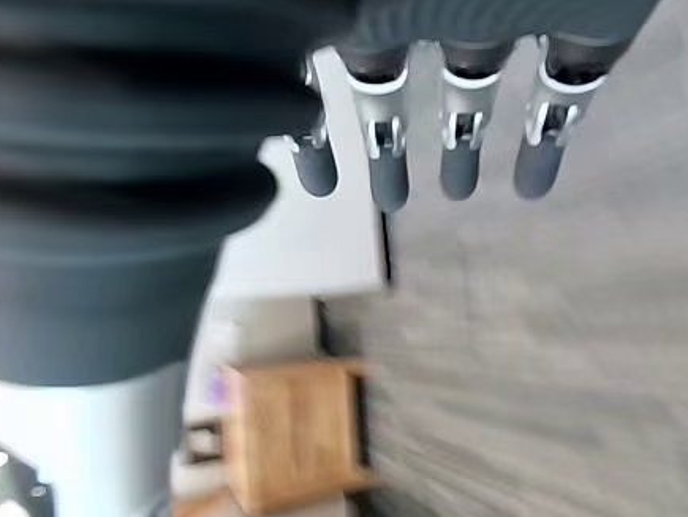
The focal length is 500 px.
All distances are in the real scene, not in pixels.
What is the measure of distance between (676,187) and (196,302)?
0.618 metres

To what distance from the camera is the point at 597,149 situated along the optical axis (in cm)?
63.6

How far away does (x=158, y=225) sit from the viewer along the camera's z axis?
6.6cm

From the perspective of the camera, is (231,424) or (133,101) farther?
(231,424)

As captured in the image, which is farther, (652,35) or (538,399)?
(538,399)

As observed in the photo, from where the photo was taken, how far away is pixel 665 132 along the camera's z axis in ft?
1.809

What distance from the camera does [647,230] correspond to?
0.579 m

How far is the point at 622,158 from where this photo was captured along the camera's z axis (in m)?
0.604

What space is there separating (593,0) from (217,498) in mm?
1496

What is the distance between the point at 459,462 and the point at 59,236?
39.98 inches

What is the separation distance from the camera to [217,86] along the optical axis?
0.061 m

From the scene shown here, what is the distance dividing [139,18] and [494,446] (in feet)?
3.063

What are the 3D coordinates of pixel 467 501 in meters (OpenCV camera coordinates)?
(0.241, 0.474, 0.940)

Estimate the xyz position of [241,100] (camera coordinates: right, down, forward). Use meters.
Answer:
(-0.013, -0.020, 0.064)

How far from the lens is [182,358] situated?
88 mm

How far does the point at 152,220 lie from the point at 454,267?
0.903m

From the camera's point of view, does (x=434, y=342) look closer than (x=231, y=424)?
Yes

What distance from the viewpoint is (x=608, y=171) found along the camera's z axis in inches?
24.62

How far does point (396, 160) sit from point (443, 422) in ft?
3.026

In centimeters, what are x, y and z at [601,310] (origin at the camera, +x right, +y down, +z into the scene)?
(34.9, 7.0, 64.7)

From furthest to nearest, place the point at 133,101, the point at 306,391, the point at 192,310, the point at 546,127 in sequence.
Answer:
the point at 306,391
the point at 546,127
the point at 192,310
the point at 133,101

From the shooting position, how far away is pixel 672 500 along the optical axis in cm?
56.7

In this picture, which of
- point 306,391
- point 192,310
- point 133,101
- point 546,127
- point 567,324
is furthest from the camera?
point 306,391
